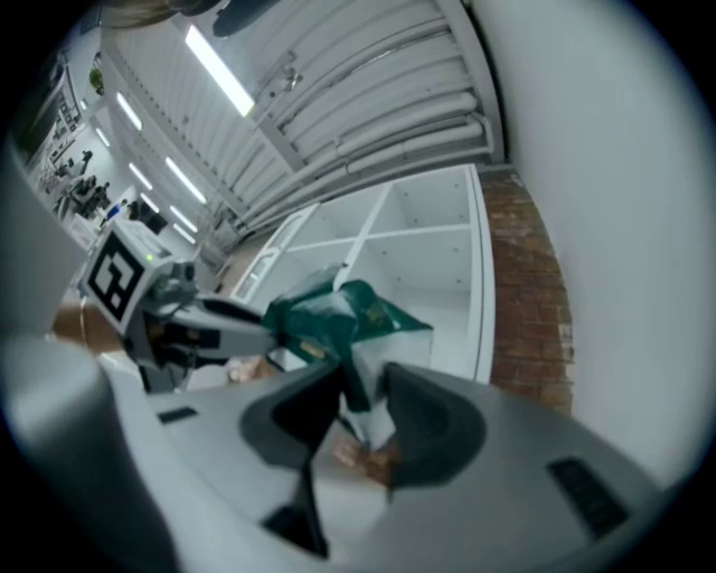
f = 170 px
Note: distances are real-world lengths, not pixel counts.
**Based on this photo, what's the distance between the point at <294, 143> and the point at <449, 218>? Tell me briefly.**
~1913 millimeters

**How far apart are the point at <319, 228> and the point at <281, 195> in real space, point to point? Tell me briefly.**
1510 millimeters or so.

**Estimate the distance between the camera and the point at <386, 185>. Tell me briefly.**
About 581 millimeters.

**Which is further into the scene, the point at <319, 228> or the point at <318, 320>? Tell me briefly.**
the point at <319, 228>

